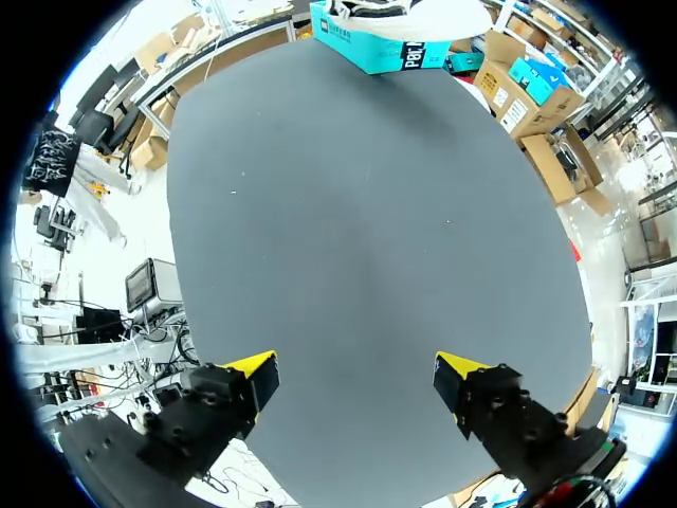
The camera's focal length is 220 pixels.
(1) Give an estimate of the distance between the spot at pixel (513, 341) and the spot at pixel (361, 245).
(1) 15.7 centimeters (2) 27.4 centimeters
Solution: (2)
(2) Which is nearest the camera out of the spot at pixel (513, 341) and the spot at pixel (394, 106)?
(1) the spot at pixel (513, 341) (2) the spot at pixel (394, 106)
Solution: (1)
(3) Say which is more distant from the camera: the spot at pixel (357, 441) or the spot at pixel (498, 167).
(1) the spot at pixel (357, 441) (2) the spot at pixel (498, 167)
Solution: (2)
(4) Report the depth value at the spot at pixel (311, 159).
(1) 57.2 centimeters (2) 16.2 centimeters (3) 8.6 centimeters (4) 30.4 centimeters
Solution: (4)
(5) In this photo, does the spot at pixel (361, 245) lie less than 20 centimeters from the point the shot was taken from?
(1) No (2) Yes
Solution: (1)
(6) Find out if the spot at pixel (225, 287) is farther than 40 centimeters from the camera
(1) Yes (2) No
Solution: (2)
